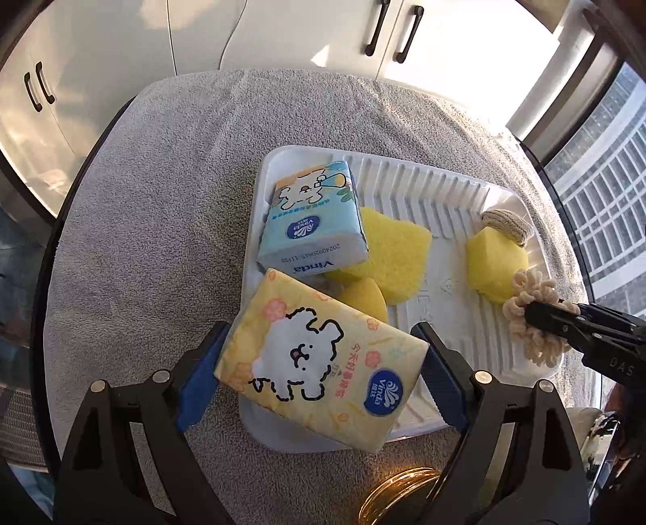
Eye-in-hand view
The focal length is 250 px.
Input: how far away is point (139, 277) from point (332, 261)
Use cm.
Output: 13.7 centimetres
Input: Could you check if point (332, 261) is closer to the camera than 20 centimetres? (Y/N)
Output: Y
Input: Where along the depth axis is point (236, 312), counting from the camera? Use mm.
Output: 148 millimetres
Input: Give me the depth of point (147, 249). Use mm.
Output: 152 millimetres
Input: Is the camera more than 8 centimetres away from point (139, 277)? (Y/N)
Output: Y
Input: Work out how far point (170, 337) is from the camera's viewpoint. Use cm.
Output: 13.2 centimetres
